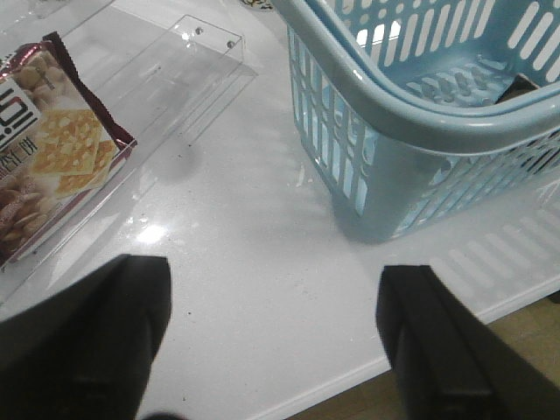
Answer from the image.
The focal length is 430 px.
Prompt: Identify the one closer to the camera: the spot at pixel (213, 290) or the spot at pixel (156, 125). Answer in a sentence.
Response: In the depth comparison of the spot at pixel (213, 290) and the spot at pixel (156, 125), the closer one is the spot at pixel (213, 290).

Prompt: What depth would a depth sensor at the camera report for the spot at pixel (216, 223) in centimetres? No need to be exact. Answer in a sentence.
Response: The spot at pixel (216, 223) lies at roughly 38 cm from the camera.

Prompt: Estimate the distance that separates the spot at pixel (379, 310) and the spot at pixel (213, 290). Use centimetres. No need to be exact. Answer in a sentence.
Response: The distance separating the spot at pixel (379, 310) and the spot at pixel (213, 290) is roughly 26 cm.

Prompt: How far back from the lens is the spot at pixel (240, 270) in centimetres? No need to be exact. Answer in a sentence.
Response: From the lens, the spot at pixel (240, 270) is about 36 cm away.

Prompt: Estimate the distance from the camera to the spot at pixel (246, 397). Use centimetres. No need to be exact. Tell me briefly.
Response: The depth of the spot at pixel (246, 397) is 30 cm.

